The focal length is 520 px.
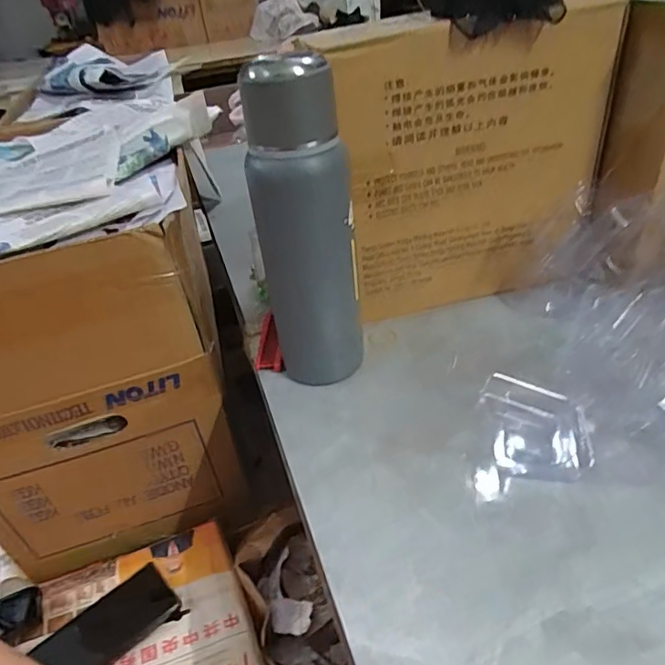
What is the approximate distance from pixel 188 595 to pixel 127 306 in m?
0.365

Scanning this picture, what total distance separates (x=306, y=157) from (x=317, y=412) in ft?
0.732

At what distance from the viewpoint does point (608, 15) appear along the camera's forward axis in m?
0.470

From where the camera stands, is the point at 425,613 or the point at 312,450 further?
the point at 312,450

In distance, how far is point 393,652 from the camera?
0.298 m

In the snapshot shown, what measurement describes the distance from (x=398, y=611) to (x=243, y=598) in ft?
1.245

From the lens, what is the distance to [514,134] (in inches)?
20.27

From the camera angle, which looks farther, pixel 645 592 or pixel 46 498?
pixel 46 498

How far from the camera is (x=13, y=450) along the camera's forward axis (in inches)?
22.37

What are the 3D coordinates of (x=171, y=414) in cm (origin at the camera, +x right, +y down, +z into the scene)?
(-19.3, 9.8, 61.4)

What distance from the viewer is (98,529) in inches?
26.42

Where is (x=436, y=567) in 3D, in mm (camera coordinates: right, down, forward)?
(70, 159, 342)

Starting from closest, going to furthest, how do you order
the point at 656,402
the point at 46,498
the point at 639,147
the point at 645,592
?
the point at 645,592
the point at 656,402
the point at 639,147
the point at 46,498

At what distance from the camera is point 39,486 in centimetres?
60.6

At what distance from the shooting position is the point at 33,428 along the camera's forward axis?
563 millimetres

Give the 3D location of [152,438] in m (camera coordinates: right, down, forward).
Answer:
(-0.220, 0.130, 0.624)

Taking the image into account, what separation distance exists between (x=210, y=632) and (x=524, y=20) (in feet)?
2.265

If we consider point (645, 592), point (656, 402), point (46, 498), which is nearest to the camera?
point (645, 592)

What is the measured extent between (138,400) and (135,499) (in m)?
0.167

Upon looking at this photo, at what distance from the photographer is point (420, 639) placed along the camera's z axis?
303mm

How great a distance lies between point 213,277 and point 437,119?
95.7 centimetres

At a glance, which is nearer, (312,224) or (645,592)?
(645,592)

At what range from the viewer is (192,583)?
0.635 meters
